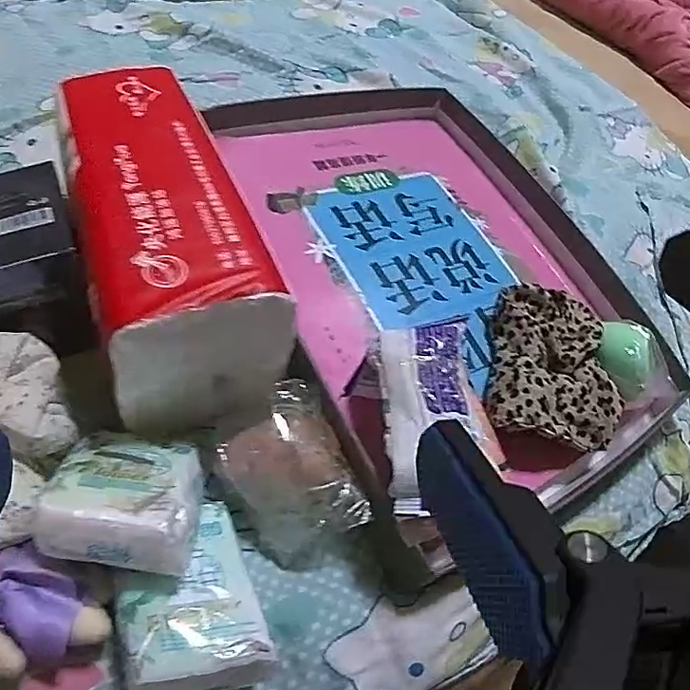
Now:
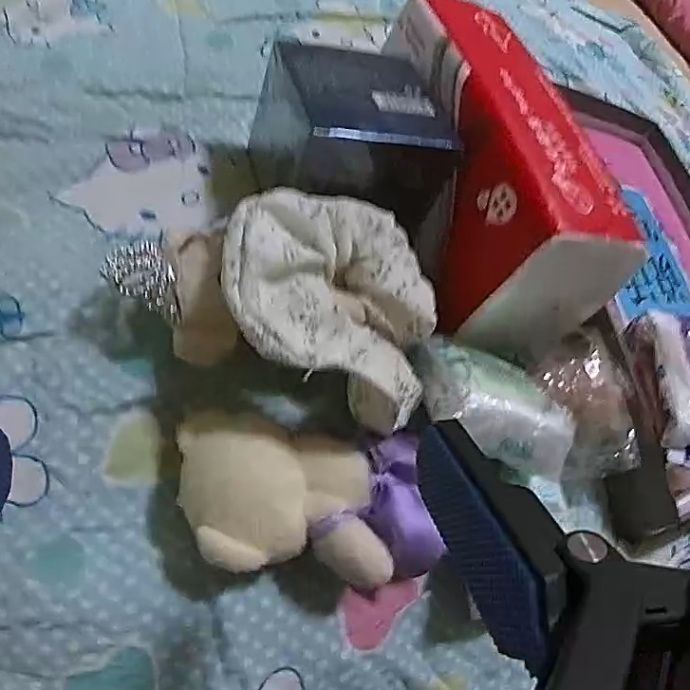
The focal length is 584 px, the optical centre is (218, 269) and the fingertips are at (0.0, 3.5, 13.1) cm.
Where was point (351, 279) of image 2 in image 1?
out of view
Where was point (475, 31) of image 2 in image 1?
[108, 107]
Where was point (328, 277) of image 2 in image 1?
out of view
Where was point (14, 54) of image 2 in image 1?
out of view
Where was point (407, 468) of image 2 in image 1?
[27, 574]
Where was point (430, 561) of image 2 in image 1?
[56, 655]
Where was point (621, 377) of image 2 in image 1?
[328, 426]
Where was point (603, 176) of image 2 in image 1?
[223, 226]
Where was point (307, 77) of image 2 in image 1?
out of view
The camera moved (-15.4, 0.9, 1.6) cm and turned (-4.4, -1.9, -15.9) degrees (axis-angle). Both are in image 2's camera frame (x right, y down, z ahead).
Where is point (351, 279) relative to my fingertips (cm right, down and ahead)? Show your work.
Same point in image 1: out of view, so can't triangulate
Depth by eye ~ 21.1 cm
Right of the camera = (x - centre x) * depth / focal length = (351 - 218) * 21.1 / 584 = 4.8 cm
Down from the camera = (y - centre y) * depth / focal length = (279 - 269) * 21.1 / 584 = 0.4 cm
Offset = (right, down, depth) - fingertips = (4.8, 0.4, 21.1) - (0.0, 3.5, 13.1) = (4.8, -3.1, 8.0) cm
Would closing now pinch that exact spot? no
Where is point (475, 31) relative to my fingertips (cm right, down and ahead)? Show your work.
Same point in image 1: (108, 107)
Lens distortion: too large to triangulate
Depth by eye ~ 26.6 cm
Right of the camera ~ 13.4 cm
Down from the camera ~ -12.4 cm
Offset = (right, down, depth) - fingertips = (13.4, -12.4, 26.6) - (0.0, 3.5, 13.1) = (13.4, -15.9, 13.5) cm
Would closing now pinch that exact spot? no
